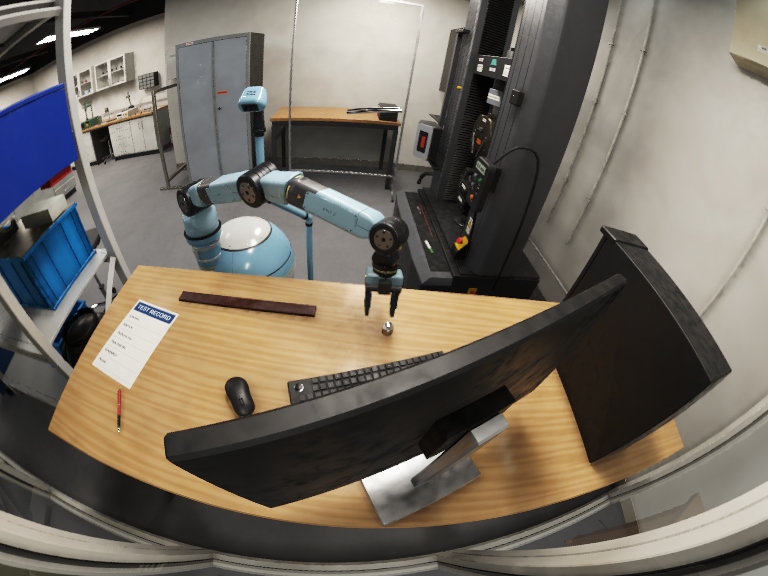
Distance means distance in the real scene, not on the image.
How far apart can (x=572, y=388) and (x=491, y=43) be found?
207.9 centimetres

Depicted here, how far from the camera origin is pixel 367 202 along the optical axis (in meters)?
3.23

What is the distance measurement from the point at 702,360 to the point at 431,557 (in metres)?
1.24

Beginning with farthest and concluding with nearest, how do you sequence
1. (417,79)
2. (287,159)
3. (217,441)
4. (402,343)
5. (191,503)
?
(287,159), (417,79), (191,503), (402,343), (217,441)

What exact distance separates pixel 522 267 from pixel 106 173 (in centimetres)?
651.5

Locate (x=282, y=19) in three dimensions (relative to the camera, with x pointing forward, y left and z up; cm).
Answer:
(244.0, 123.1, 325.6)

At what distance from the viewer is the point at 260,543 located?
0.94 m

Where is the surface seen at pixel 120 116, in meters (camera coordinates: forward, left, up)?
(3.344, 4.896, 3.186)

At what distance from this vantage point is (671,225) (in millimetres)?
1078

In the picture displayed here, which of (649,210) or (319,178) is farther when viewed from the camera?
(319,178)

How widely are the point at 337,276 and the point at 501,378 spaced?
2.03 metres

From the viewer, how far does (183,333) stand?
757 mm

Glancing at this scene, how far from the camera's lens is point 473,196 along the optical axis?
4.404 feet

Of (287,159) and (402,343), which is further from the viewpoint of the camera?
(287,159)

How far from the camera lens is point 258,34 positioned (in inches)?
86.63

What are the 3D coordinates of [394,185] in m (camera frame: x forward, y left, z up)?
(3.671, -0.134, 1.310)

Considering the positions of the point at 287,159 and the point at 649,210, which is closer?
the point at 649,210

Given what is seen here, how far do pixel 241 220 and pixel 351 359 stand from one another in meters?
1.01

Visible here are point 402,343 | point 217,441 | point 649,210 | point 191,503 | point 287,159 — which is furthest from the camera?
point 287,159

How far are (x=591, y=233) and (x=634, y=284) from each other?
1522 millimetres

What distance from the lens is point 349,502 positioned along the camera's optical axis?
1.714 ft

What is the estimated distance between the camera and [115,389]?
1.869 ft

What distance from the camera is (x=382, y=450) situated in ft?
1.10
